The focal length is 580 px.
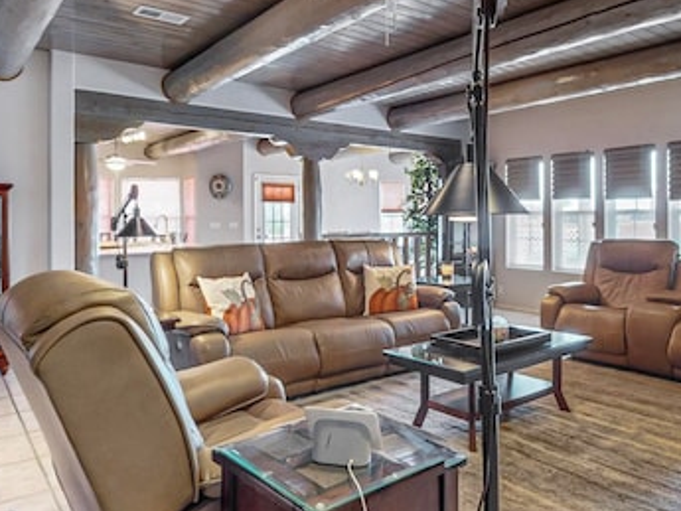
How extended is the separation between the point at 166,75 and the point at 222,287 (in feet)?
8.30

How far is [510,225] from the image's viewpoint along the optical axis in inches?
292

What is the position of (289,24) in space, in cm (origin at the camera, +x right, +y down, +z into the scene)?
(-32, -147, 361)

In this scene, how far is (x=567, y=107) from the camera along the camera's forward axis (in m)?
6.58

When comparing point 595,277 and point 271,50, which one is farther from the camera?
point 595,277

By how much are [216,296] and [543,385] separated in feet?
7.05

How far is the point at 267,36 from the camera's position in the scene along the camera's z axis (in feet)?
12.7

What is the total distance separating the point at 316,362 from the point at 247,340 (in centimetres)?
49

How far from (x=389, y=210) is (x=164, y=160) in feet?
14.6

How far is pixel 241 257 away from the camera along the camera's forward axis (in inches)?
169

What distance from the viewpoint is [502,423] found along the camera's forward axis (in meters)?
3.43

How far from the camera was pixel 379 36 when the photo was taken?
4564 millimetres

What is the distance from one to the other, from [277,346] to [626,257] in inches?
124

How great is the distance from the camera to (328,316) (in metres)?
4.45

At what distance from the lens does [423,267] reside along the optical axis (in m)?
8.07

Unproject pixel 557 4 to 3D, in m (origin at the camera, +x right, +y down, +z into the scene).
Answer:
(1.49, -1.72, 3.76)

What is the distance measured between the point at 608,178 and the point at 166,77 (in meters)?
4.73

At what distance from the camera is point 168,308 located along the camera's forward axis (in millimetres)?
3999

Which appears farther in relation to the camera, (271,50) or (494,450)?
(271,50)

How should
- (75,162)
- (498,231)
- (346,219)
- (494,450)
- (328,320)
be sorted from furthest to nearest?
(346,219)
(498,231)
(75,162)
(328,320)
(494,450)

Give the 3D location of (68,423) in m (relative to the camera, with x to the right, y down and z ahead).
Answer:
(-0.59, 0.36, 1.34)

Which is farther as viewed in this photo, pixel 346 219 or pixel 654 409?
pixel 346 219

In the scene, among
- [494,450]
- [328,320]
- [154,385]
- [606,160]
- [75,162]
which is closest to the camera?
[494,450]
